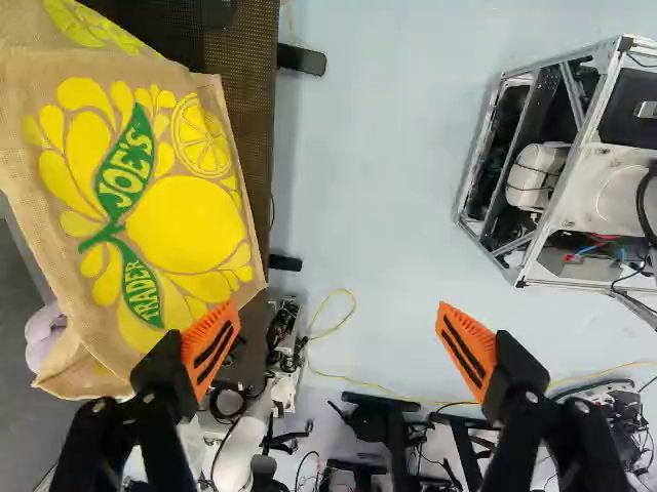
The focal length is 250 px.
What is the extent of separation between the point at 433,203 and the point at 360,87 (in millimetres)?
569

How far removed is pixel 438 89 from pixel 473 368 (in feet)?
3.601

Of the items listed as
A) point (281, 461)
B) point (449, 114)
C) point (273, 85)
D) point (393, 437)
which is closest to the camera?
point (273, 85)

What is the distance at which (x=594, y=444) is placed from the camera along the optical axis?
0.084 m

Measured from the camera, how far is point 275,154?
3.504 ft

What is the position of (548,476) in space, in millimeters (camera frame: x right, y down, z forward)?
(1863, 1966, 2084)

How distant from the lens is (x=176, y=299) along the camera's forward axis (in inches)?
15.34

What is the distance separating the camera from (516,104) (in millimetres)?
874

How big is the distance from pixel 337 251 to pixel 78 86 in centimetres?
108.2

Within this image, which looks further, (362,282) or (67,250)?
(362,282)

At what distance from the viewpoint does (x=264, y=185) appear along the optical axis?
0.493 meters

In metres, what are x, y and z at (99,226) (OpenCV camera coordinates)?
(-0.291, -0.035, 0.292)

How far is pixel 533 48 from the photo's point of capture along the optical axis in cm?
84.5

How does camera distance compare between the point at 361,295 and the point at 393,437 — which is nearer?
the point at 361,295

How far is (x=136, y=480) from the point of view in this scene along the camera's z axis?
1.833 metres

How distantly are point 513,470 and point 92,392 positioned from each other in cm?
47.2

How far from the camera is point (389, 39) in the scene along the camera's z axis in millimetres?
866

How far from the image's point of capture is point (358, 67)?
90.9 centimetres

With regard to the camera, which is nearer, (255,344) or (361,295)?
(255,344)

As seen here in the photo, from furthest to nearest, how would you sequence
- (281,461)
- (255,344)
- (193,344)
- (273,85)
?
(281,461), (255,344), (273,85), (193,344)

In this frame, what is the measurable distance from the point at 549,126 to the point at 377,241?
2.439ft

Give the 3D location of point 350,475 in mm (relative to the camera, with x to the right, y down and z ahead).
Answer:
(114, 2108, 2318)

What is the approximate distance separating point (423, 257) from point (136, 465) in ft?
8.124
